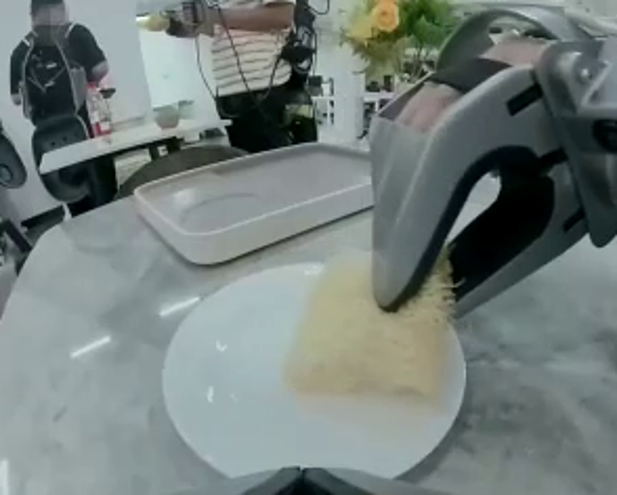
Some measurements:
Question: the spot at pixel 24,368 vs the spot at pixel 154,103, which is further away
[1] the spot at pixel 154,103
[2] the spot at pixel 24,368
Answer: [1] the spot at pixel 154,103

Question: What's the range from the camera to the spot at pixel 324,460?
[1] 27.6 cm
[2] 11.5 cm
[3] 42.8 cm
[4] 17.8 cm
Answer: [2] 11.5 cm

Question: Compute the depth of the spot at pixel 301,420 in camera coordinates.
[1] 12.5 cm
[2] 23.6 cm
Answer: [1] 12.5 cm

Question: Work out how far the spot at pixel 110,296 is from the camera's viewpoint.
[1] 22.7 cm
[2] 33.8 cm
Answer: [1] 22.7 cm

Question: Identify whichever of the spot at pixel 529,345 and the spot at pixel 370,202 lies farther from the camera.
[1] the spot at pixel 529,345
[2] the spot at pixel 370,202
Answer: [2] the spot at pixel 370,202

